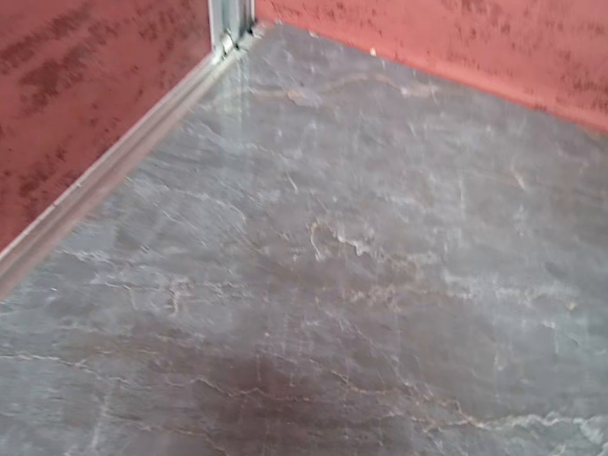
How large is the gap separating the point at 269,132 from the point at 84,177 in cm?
15.3

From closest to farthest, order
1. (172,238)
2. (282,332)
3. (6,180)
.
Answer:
(282,332)
(172,238)
(6,180)

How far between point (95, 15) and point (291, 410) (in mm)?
280

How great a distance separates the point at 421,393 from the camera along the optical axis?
211mm

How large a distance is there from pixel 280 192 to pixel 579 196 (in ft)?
0.70

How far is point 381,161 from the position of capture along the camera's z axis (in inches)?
12.35

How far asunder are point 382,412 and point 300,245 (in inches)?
3.98

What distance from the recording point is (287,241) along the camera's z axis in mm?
261

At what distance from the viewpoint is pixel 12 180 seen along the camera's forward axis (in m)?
0.28

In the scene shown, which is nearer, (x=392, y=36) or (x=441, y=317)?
(x=441, y=317)

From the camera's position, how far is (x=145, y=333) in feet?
0.71

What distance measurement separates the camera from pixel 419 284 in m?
0.25

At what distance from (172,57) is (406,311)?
0.31 metres

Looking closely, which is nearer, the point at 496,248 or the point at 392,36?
the point at 496,248

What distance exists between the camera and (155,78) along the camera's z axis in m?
0.39

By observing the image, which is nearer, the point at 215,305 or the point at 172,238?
the point at 215,305

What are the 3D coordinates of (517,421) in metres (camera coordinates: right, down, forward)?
(0.105, 0.090, 0.207)

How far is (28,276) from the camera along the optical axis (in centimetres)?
23.0

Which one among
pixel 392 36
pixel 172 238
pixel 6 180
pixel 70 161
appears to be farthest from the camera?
pixel 392 36

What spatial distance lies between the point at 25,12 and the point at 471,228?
298 millimetres

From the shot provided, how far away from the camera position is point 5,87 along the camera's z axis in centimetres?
26.0

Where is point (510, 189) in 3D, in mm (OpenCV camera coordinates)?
(146, -24, 307)

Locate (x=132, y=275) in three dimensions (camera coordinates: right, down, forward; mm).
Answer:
(-95, 25, 237)
